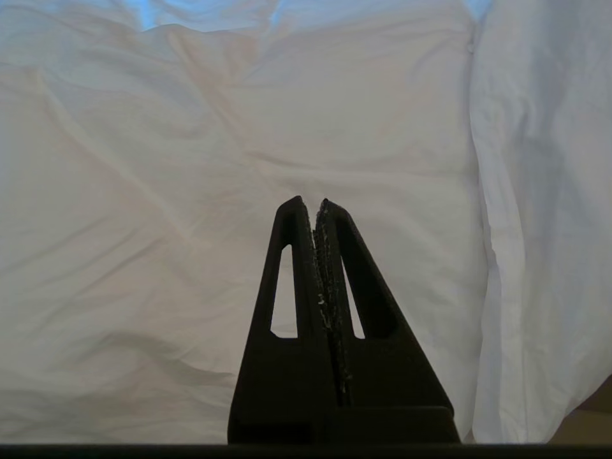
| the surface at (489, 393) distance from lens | 309 millimeters |
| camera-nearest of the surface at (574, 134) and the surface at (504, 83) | the surface at (574, 134) |
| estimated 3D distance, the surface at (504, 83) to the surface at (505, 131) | 69 millimeters |
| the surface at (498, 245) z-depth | 387 millimeters |
